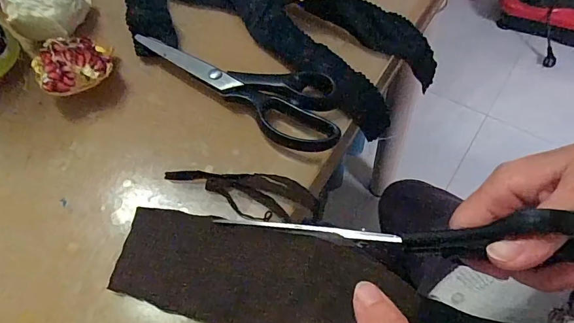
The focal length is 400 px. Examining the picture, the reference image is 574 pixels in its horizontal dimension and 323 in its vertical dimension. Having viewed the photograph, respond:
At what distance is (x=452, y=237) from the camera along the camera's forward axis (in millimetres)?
216

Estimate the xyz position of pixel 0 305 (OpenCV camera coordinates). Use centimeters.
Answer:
(-18.9, 9.5, 26.5)

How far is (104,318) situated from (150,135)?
0.141 m

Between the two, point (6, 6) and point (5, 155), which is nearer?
point (5, 155)

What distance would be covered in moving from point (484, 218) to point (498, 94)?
1.319 metres

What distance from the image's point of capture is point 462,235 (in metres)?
0.212

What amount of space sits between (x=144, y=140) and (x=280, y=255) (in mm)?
152

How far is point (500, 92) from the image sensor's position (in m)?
1.362

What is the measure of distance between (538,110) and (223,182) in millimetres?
1449

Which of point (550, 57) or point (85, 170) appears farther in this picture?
point (550, 57)

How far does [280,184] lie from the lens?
0.973 ft

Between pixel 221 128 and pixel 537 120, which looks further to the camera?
pixel 537 120

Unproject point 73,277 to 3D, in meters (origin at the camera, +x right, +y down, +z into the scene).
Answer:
(-0.144, 0.078, 0.271)

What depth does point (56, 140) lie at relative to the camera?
0.332 meters

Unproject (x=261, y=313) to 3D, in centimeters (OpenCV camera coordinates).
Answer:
(-1.5, 9.1, 24.1)

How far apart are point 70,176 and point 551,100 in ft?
5.034

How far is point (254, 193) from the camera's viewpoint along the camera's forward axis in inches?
11.59

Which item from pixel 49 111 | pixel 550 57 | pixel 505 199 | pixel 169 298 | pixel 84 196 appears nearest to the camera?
pixel 505 199

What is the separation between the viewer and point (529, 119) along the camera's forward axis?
1.415 meters

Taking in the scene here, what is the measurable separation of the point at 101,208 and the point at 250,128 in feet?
0.423

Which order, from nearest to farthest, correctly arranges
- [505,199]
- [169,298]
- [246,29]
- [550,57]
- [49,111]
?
[505,199], [169,298], [49,111], [246,29], [550,57]

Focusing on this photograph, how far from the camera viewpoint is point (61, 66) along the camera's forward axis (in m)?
0.323

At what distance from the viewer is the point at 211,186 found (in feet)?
0.975
